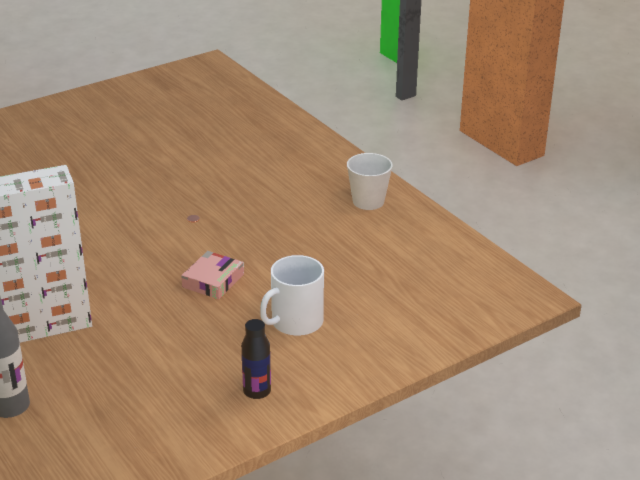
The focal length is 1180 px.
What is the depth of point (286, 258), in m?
1.975
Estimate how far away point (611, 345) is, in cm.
304.9
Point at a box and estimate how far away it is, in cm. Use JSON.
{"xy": [213, 274], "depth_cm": 206.0}
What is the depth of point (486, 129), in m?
3.865
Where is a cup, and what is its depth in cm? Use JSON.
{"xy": [369, 179], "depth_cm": 223.5}
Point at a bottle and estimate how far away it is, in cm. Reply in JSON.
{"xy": [256, 360], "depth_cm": 179.1}
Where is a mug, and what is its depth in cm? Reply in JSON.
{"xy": [295, 301], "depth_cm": 192.6}
